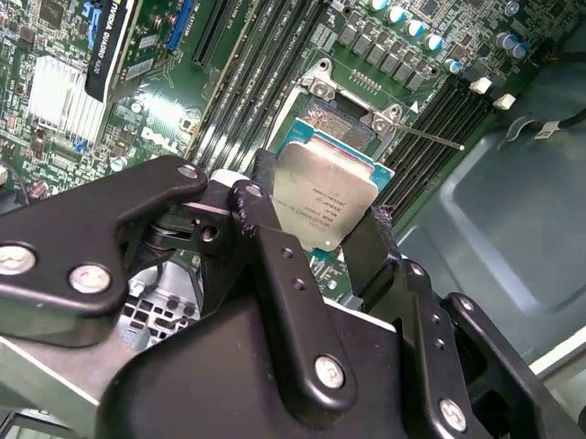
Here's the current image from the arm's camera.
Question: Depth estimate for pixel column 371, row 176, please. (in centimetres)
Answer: Roughly 14.3 cm from the viewpoint.

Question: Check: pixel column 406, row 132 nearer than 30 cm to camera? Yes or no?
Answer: Yes

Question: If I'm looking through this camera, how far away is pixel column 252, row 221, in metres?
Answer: Depth: 0.096 m.

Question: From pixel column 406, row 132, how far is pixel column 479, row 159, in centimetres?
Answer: They're about 5.5 cm apart.

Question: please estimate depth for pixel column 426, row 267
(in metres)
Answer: The depth is 0.244 m.

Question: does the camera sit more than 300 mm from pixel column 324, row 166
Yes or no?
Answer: No

